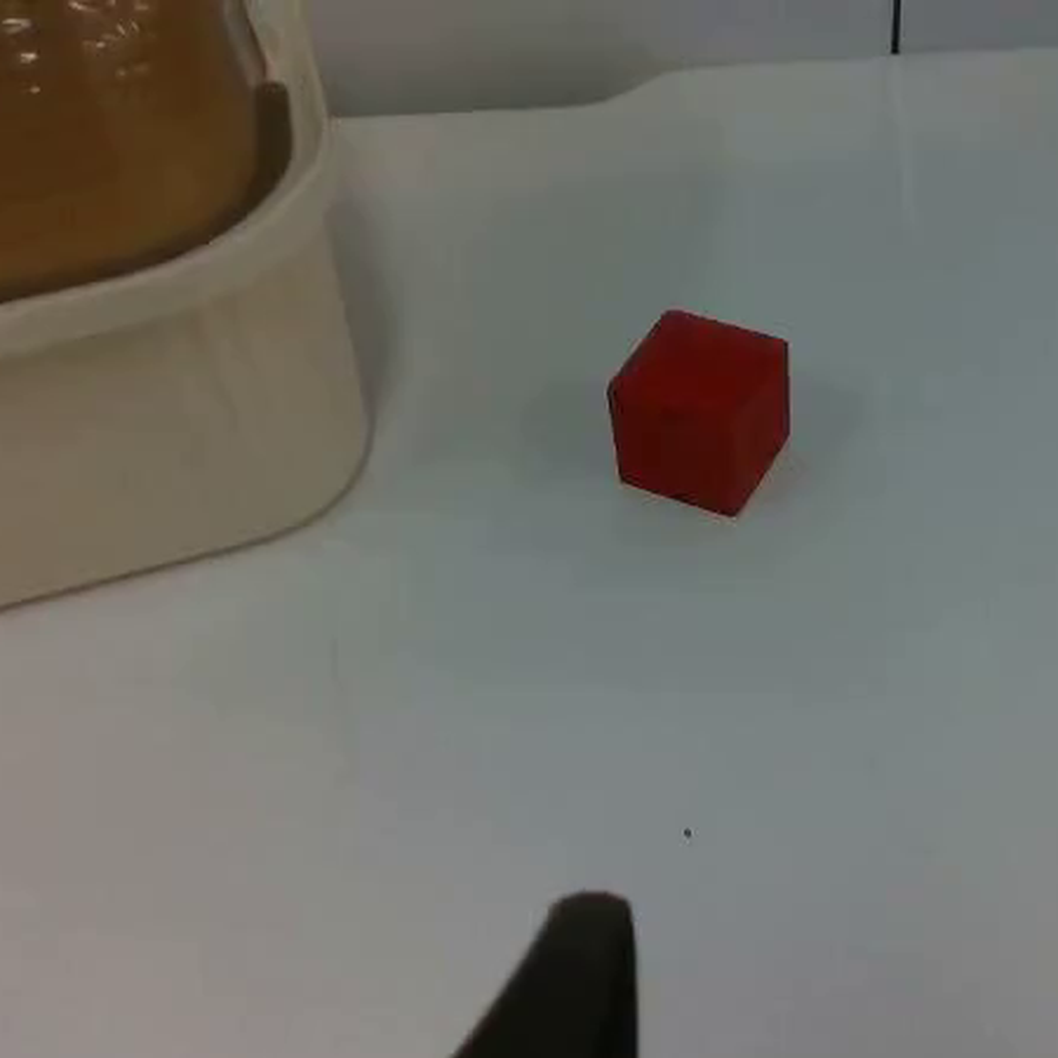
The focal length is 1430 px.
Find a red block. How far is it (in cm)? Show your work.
Pixel: (701, 393)
Edges: (671, 497), (726, 325)
Size in the image = √((726 − 671)² + (497 − 325)²) = 181 px
Physical size ≈ 6.6 cm
Distance = focal length × physical size ÷ size in the image = 1430 × 6.6 ÷ 181 = 52.1 cm
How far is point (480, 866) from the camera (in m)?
0.436
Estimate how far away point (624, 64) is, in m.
0.733
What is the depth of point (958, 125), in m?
0.684
